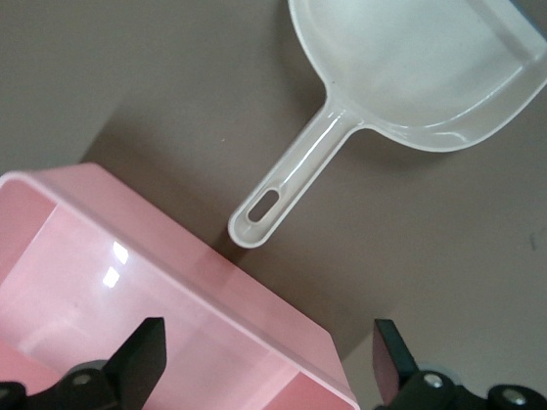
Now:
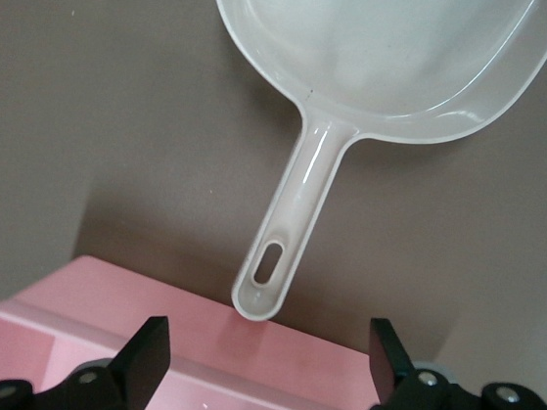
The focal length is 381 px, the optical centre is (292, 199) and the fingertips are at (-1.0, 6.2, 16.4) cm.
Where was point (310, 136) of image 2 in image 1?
[326, 116]
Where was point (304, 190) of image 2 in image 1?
[309, 156]
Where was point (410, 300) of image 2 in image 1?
[360, 283]
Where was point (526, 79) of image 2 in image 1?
[500, 124]
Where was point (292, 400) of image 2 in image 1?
[249, 326]
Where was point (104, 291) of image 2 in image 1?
[107, 194]
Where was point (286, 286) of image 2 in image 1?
[272, 229]
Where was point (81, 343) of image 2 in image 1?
[80, 218]
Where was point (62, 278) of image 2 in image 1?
[73, 173]
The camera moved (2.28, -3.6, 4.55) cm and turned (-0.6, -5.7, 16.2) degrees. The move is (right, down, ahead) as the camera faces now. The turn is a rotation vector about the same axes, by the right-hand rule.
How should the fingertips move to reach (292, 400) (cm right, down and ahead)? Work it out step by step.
In image 1: (249, 326)
Lens distortion: small
Without the rotation = (249, 326) rotated by (0.6, 5.7, -16.2) degrees = (323, 323)
Parallax in y = 323 - 400 = -77 px
Pixels from centre = 323 - 199 = 124 px
Depth = (focal length × move down - pixels from centre × move ahead) / parallax = (381 × (-3.6) - 124 × 4.55) / (-77) = (-1371.6 - 564.2) / (-77) = -1935.8 / (-77) = 25.1 cm
Right of the camera ≈ 0.0 cm
Down from the camera ≈ 13.4 cm
From the fingertips = (right, down, depth) - fingertips = (0.0, 13.4, 25.1) - (-1.0, 6.2, 16.4) = (1.0, 7.2, 8.7) cm
Between the fingers? no
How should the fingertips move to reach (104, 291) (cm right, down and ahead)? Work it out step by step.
In image 1: (107, 194)
Lens distortion: small
Without the rotation = (107, 194) rotated by (0.6, 5.7, -16.2) degrees = (157, 235)
Parallax in y = 235 - 291 = -56 px
Pixels from centre = 235 - 199 = 36 px
Depth = (focal length × move down - pixels from centre × move ahead) / parallax = (381 × (-3.6) - 36 × 4.55) / (-56) = (-1371.6 - 163.8) / (-56) = -1535.4 / (-56) = 27.4 cm
Right of the camera ≈ -13.8 cm
Down from the camera ≈ 6.6 cm
From the fingertips = (right, down, depth) - fingertips = (-13.8, 6.6, 27.4) - (-1.0, 6.2, 16.4) = (-12.8, 0.4, 11.0) cm
Between the fingers? no
